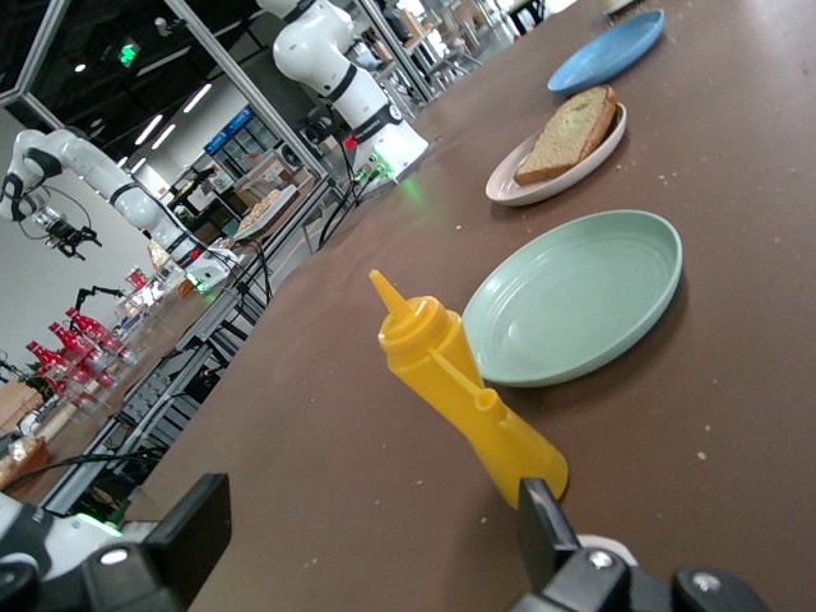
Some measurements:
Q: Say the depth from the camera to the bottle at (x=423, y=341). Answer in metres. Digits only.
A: 0.237
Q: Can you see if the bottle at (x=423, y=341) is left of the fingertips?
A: No
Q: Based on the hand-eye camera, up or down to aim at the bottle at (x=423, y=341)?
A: up
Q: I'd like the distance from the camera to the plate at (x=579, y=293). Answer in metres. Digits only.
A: 0.424
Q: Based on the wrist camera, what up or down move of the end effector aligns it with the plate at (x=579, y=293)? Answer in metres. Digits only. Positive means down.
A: -0.042
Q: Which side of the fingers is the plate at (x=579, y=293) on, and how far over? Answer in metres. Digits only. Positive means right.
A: 0.158
